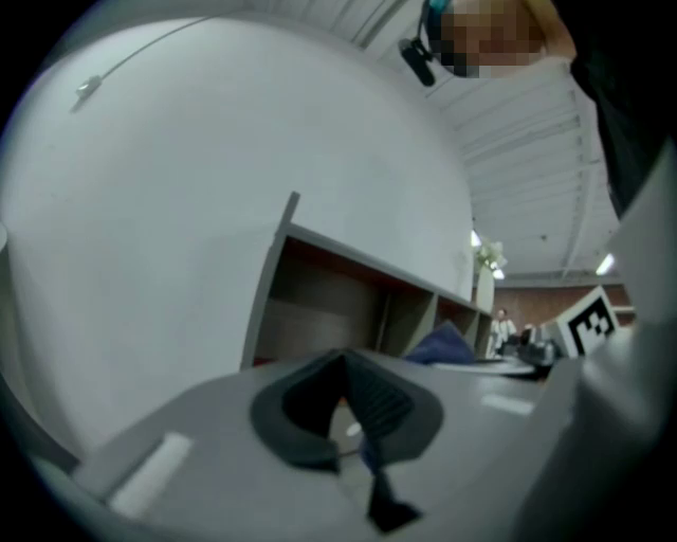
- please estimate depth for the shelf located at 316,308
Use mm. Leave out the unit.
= 319
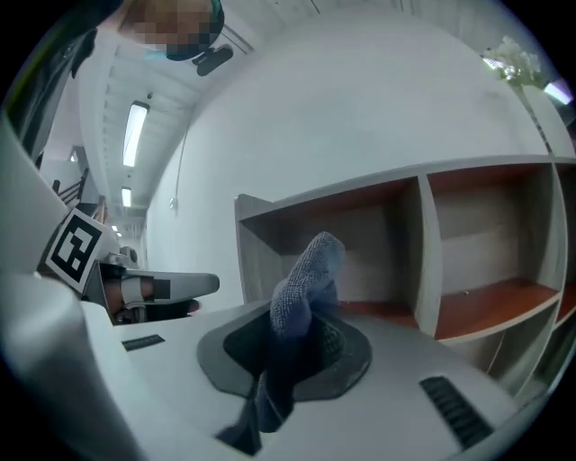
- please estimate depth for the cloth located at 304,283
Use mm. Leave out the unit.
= 76
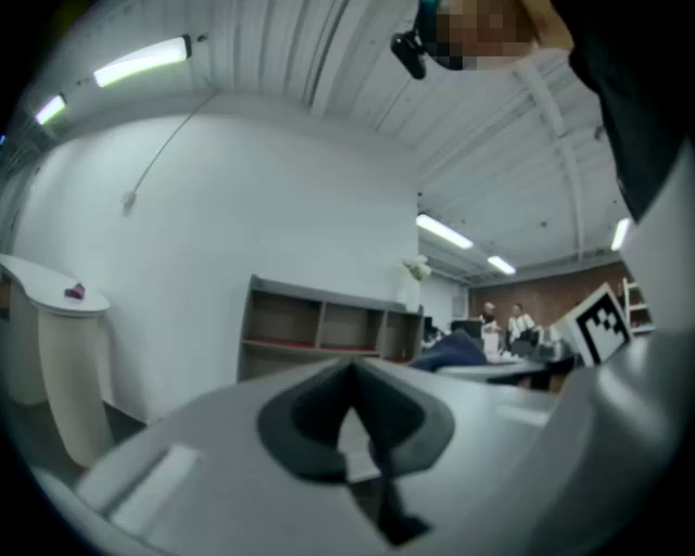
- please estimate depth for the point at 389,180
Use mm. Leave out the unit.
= 1160
